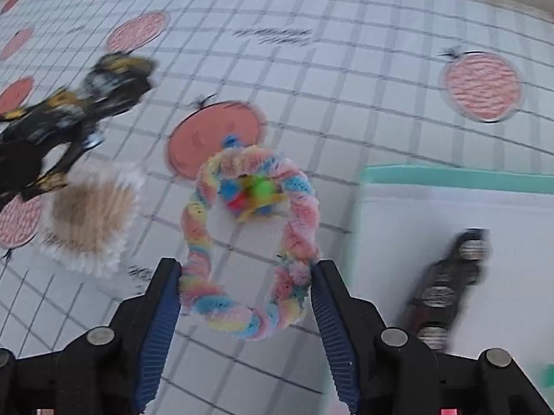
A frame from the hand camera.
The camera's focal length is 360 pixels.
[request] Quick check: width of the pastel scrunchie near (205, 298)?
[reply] About 0.045 metres
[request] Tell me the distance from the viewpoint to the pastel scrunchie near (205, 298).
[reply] About 0.108 metres
